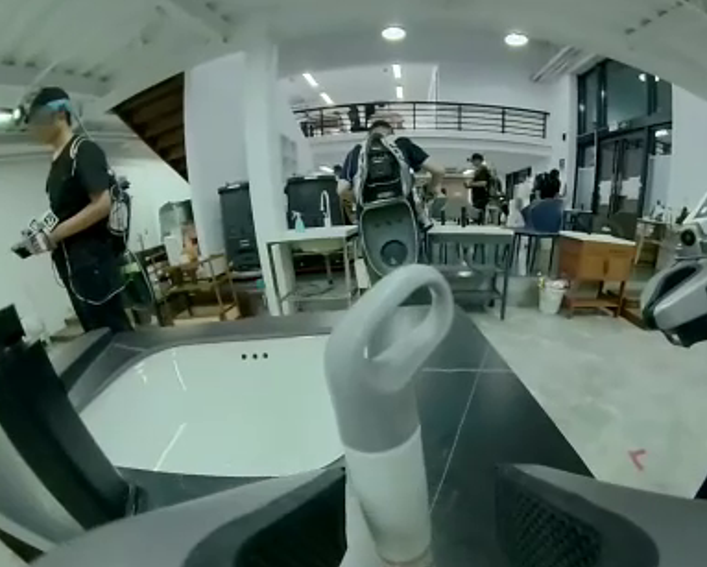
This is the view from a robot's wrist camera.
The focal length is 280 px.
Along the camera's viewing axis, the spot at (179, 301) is 110.8 inches out.
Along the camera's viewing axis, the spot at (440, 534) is 5.0 inches out.
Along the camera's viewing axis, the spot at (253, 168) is 97.1 inches out.
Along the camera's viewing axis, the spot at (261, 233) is 101.9 inches out.
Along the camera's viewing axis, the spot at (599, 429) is 35.0 inches out.
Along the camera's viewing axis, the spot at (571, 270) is 83.1 inches out.
